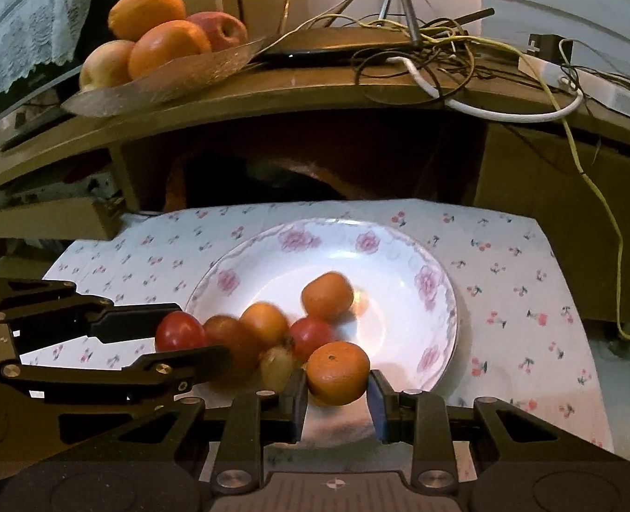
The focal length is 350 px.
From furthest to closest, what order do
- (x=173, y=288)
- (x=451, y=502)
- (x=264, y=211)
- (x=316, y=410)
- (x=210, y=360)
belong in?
(x=264, y=211), (x=173, y=288), (x=316, y=410), (x=210, y=360), (x=451, y=502)

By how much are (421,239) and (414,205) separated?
0.043 meters

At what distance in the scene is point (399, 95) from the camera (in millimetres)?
268

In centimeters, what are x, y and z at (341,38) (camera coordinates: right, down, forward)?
(2.9, -28.6, 38.5)

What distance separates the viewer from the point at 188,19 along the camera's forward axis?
30.3 cm

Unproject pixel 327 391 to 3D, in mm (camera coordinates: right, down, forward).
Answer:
(5, 55, 133)

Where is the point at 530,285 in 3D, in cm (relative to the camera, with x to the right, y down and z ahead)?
(17.7, 2.0, 24.4)

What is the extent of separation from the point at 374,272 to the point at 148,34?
31.5 centimetres

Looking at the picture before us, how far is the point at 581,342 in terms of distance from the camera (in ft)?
0.643

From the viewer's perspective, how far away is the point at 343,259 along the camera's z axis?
27.7cm

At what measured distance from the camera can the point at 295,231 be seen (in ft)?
0.937

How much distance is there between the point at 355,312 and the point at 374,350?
0.034m

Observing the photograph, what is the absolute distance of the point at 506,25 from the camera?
0.417 m

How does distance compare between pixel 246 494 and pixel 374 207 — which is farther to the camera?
pixel 374 207

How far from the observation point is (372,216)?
0.323m

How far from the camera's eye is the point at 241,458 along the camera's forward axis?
6.0 centimetres

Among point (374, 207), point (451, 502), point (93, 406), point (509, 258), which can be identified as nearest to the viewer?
point (451, 502)

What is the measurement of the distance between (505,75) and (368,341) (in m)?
0.379

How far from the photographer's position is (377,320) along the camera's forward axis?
23.4 cm

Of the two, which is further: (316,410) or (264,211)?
(264,211)

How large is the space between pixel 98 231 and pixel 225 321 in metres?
0.294

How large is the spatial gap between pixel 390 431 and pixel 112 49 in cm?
41.6

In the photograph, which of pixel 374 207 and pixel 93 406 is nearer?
pixel 93 406
